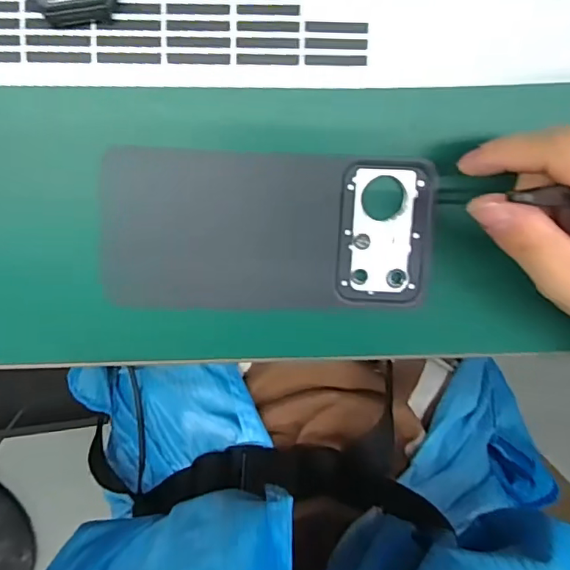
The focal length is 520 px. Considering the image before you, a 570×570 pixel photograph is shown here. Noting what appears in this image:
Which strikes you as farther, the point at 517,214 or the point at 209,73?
the point at 209,73

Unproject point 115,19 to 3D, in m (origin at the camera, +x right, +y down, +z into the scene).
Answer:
(-0.077, -0.120, 0.221)

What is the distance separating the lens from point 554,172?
0.641ft

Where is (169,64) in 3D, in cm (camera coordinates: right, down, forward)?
(-5.3, -10.2, 22.8)

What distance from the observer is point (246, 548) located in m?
0.253

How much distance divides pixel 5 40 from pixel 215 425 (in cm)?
29.3

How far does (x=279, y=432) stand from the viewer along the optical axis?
0.396 meters

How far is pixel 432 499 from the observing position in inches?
16.07

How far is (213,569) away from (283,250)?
5.77 inches

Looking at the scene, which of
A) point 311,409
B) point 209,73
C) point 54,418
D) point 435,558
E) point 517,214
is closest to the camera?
point 517,214

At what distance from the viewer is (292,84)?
0.236 m

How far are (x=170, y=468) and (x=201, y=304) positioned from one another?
7.97 inches

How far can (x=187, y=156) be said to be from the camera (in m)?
0.246

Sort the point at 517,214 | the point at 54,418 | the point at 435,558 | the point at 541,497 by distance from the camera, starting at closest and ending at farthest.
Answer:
the point at 517,214
the point at 435,558
the point at 541,497
the point at 54,418

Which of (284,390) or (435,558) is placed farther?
(284,390)

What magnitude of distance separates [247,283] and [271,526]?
0.117m

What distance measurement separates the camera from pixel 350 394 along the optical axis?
0.401m

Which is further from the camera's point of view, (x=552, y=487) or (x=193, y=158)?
(x=552, y=487)

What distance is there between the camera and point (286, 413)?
406 millimetres

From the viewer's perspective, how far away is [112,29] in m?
0.222

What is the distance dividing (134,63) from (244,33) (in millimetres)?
52

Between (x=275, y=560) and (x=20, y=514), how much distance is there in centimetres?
104.9

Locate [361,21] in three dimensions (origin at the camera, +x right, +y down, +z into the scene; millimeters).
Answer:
(36, -122, 230)
